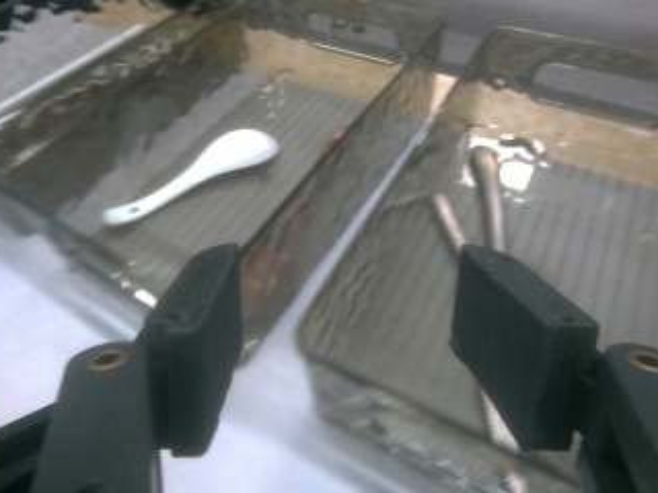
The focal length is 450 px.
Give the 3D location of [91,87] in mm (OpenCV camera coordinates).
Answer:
(-162, -109, 295)

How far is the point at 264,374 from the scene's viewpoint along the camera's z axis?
23.7cm

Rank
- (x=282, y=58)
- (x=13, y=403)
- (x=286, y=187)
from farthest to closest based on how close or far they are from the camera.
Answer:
(x=282, y=58) > (x=286, y=187) > (x=13, y=403)

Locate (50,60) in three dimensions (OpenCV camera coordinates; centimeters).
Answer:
(-26.4, -17.6, 40.8)

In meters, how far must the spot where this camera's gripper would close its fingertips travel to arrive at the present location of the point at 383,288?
0.155

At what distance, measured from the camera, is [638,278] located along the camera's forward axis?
0.264 m

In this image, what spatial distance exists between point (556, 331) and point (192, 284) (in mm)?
62

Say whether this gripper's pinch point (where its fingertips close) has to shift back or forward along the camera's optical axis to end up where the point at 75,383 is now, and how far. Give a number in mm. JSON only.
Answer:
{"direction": "back", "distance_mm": 53}

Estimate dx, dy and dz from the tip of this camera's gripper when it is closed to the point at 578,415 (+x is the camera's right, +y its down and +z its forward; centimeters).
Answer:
(3.6, 2.0, -4.1)

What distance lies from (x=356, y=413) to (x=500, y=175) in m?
0.207

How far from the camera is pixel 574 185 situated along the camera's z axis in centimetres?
30.9

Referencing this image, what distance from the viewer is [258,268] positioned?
0.208 meters

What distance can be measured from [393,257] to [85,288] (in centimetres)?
19.4

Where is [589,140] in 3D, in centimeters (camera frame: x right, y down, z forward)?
(18.2, -7.5, 32.1)

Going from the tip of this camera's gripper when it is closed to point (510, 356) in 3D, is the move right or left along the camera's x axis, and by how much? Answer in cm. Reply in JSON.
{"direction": "right", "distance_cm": 2.8}

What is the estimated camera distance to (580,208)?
297 millimetres

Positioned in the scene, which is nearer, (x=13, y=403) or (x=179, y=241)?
(x=13, y=403)

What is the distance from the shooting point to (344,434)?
21.7 centimetres

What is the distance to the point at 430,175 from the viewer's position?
28.2cm

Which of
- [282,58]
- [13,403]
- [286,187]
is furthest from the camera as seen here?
[282,58]

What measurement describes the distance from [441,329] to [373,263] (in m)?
0.057

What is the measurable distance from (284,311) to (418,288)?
0.079 meters

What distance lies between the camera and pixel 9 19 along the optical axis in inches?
14.37

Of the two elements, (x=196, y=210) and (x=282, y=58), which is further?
(x=282, y=58)

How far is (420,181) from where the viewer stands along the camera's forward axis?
261 mm

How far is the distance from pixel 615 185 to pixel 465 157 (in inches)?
3.90

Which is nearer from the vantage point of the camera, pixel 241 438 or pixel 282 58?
pixel 241 438
